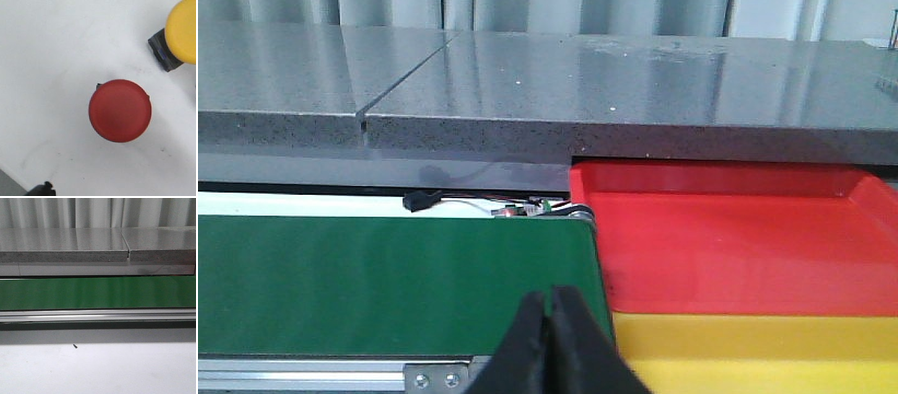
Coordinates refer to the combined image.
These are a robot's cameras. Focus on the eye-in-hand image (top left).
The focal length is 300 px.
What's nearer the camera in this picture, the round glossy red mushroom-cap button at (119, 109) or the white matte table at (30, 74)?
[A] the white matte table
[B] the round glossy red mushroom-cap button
[B] the round glossy red mushroom-cap button

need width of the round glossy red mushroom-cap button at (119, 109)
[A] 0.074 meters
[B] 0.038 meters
[B] 0.038 meters

